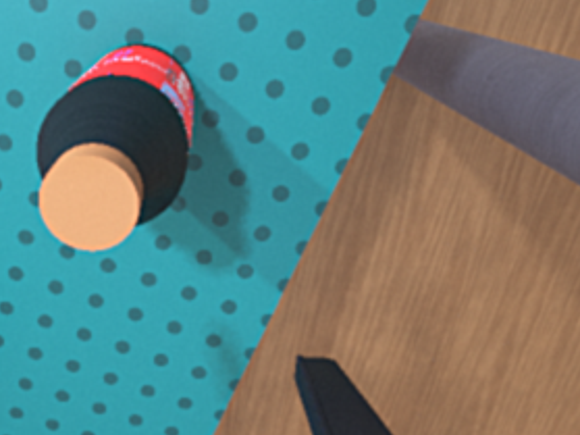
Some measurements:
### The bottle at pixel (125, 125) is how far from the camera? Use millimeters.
Roughly 203 millimetres from the viewpoint.

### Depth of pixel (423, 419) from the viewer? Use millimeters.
Depth: 1402 millimetres.

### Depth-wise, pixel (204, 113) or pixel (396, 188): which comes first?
The closer one is pixel (204, 113).

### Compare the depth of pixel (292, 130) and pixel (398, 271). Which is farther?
Pixel (398, 271), I'd say.

